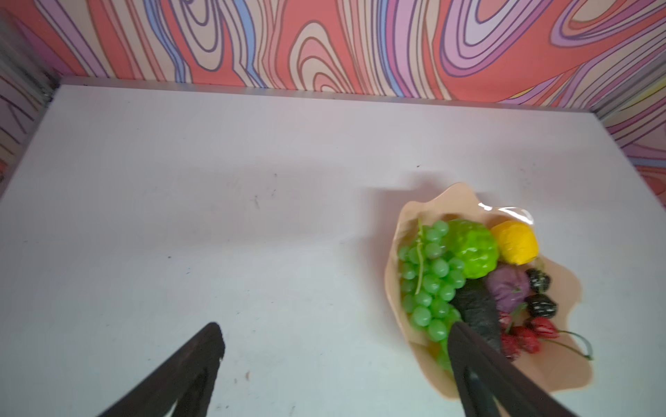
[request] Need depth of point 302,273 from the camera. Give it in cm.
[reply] About 31.0 cm
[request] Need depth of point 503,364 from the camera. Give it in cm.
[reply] About 7.1 cm
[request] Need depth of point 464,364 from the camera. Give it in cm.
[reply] About 8.4 cm
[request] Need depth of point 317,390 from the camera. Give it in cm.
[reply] About 26.1 cm
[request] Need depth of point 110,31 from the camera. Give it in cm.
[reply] About 35.5 cm
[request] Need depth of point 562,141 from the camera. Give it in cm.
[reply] About 51.1 cm
